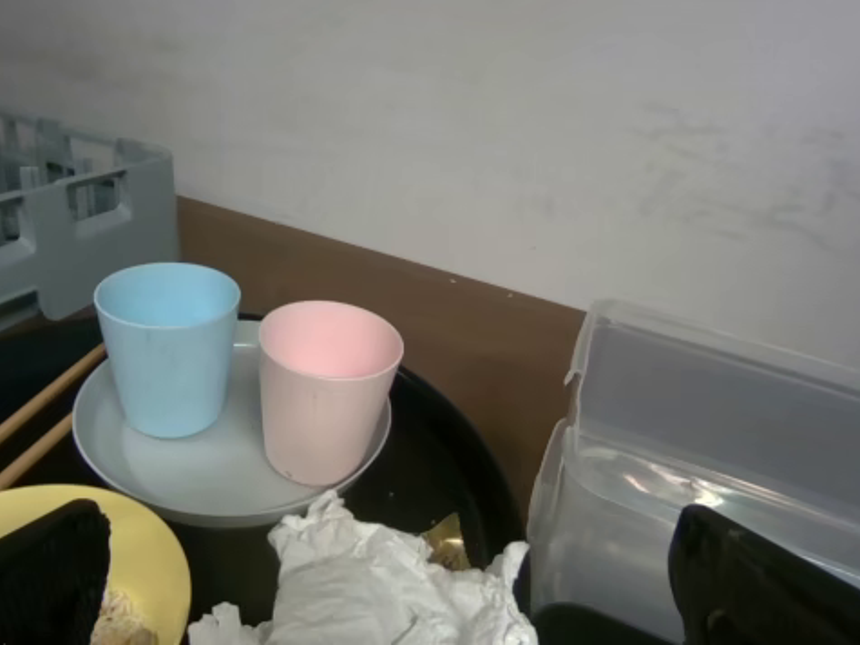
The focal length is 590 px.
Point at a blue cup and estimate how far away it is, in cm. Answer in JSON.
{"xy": [167, 301], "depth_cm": 35.3}
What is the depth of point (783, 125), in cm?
48.7
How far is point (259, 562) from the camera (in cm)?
28.6
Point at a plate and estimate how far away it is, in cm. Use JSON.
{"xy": [203, 475], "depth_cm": 32.9}
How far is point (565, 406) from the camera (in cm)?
45.3
